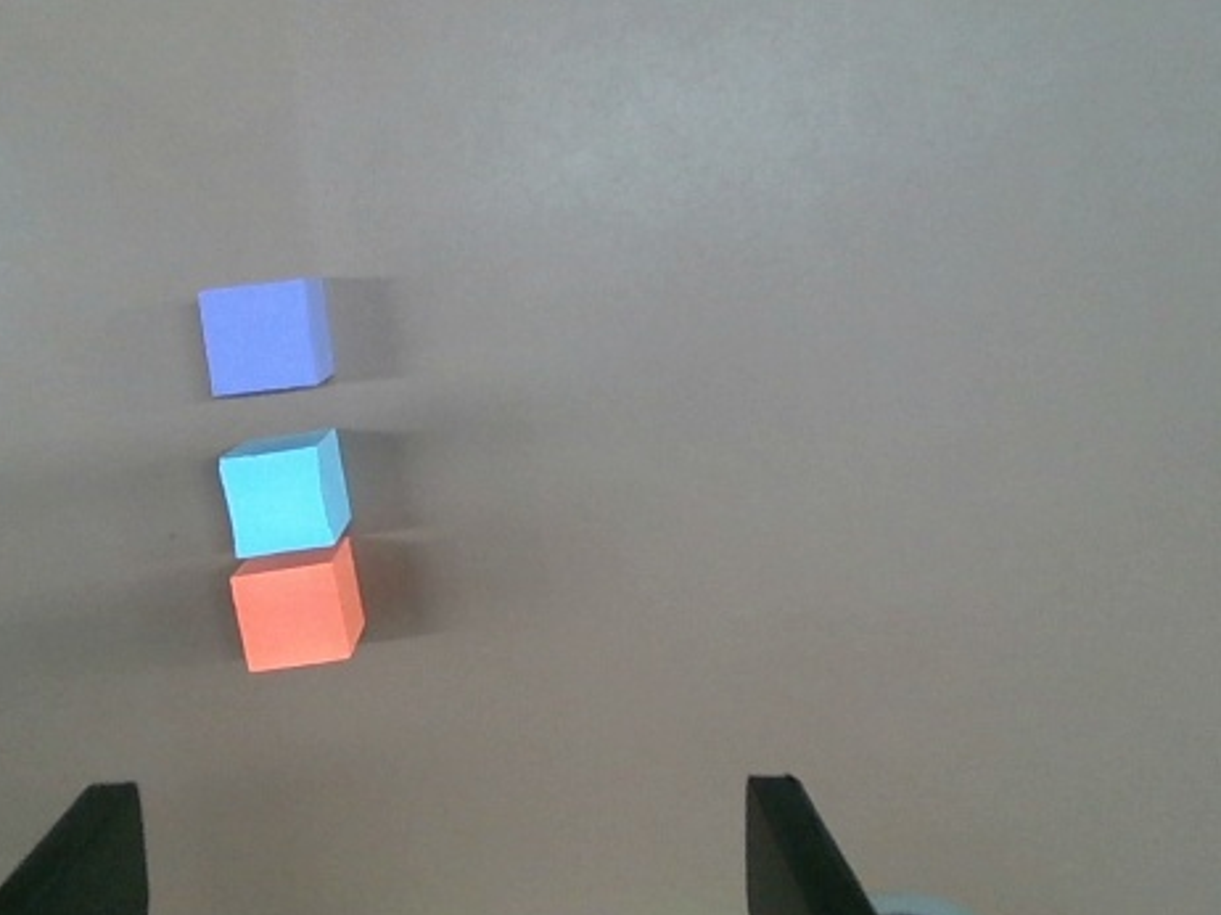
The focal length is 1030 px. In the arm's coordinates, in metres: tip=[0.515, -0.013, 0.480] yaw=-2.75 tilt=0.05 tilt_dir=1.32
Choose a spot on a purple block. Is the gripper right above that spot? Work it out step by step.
Purple block: at (262, 339)
Going straight down, the gripper lands at: (511, 401)
Gap right in the image ~ -0.137 m
Gap up in the image ~ 0.045 m
Image right, in the arm's axes = (cos(yaw), sin(yaw)) = (cos(-2.75), sin(-2.75)) = (-0.924, -0.382)
Image up, in the arm's axes = (-sin(yaw), cos(yaw)) = (0.382, -0.924)
Move = gap right * image right + gap up * image up = -0.137 * (-0.924, -0.382) + 0.045 * (0.382, -0.924) = (0.144, 0.011) m
Target = tip + move = (0.515, -0.013) + (0.144, 0.011) = (0.659, -0.002) m
Distance to move = sqrt(0.144**2 + 0.011**2) = 0.144 m
Lined up (within 0.02 m)? 0.144 >= 0.02, so no
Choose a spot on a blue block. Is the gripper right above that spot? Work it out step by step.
Blue block: at (286, 490)
Going straight down, the gripper lands at: (511, 401)
Gap right in the image ~ -0.129 m
Gap up in the image ~ -0.042 m
Image right, in the arm's axes = (cos(yaw), sin(yaw)) = (cos(-2.75), sin(-2.75)) = (-0.924, -0.382)
Image up, in the arm's axes = (-sin(yaw), cos(yaw)) = (0.382, -0.924)
Move = gap right * image right + gap up * image up = -0.129 * (-0.924, -0.382) + (-0.042) * (0.382, -0.924) = (0.103, 0.088) m
Target = tip + move = (0.515, -0.013) + (0.103, 0.088) = (0.618, 0.075) m
Distance to move = sqrt(0.103**2 + 0.088**2) = 0.135 m
Lined up (within 0.02 m)? 0.135 >= 0.02, so no
